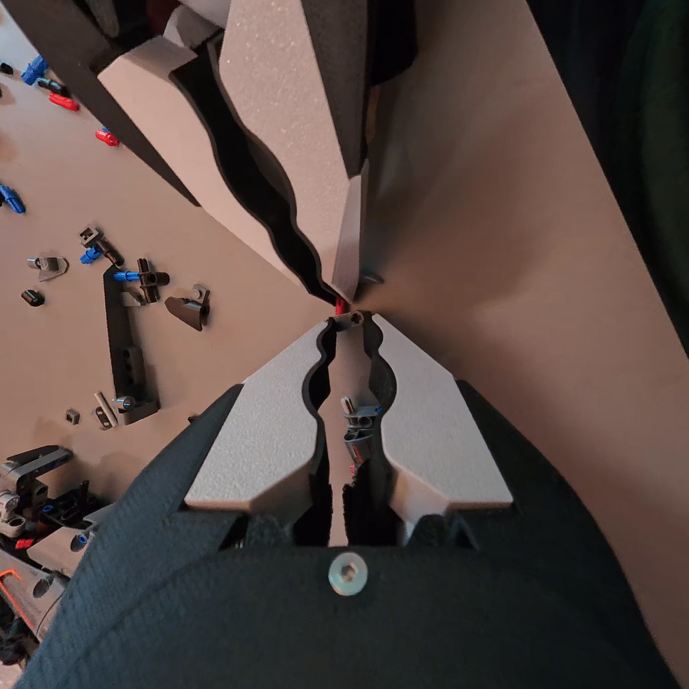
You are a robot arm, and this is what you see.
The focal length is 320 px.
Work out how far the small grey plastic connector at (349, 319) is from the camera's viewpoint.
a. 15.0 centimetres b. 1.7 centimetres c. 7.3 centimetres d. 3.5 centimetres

a

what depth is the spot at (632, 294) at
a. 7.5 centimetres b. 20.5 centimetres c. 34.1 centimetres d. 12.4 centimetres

d

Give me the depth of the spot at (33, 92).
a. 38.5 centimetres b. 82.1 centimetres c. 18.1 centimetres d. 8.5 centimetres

c

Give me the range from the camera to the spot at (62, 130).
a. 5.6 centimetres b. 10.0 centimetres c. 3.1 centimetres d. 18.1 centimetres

d

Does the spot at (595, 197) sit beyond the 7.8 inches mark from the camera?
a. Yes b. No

b

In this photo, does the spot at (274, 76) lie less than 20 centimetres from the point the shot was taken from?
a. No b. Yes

b

